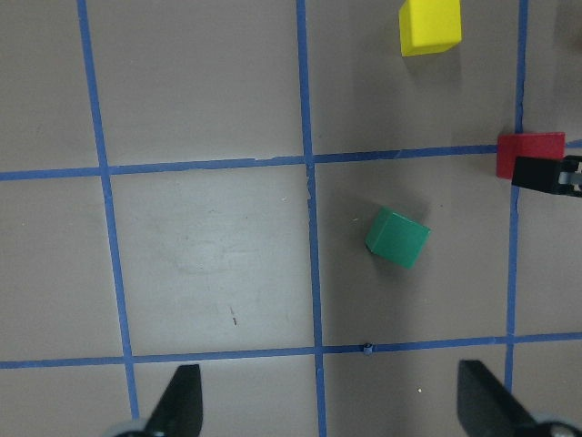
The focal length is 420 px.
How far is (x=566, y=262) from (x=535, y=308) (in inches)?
2.63

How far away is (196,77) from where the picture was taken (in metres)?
0.473

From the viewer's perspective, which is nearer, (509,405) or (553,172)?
(509,405)

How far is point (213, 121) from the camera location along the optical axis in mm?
481

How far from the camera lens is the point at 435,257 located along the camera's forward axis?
509 mm

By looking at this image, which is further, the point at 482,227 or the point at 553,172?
the point at 482,227

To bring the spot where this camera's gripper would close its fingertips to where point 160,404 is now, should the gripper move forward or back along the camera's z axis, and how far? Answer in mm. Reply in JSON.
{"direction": "back", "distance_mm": 41}

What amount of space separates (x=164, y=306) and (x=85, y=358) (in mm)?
124

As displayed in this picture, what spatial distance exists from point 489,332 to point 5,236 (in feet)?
1.982

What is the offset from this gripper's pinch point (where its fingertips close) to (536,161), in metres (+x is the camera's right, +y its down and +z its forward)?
(0.198, -0.108, 0.204)

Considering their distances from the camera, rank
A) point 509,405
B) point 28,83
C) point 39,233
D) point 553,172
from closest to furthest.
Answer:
point 509,405
point 553,172
point 28,83
point 39,233

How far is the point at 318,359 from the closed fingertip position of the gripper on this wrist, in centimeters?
39.1

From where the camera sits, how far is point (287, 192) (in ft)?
1.626

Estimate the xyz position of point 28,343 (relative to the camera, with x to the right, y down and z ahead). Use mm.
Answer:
(-334, 156, 530)

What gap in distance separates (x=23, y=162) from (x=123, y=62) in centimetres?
16.7

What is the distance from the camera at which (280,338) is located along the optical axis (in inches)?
20.78

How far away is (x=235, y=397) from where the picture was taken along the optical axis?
0.542 m

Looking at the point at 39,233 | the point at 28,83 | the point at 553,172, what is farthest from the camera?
the point at 39,233

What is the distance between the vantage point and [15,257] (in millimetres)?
510

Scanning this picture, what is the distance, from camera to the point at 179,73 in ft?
1.548

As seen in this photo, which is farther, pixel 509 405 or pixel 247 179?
pixel 247 179

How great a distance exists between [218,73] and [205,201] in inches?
5.75

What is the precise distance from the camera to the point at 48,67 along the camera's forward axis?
1.544 feet

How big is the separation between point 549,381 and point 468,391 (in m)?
0.508

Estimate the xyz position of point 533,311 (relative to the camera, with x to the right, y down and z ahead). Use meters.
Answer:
(0.297, 0.113, 0.521)

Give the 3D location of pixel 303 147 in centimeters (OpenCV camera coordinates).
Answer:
(1.1, -8.4, 48.6)

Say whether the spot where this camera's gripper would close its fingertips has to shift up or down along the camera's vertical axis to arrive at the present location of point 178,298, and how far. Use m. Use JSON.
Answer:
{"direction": "down", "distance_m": 0.038}
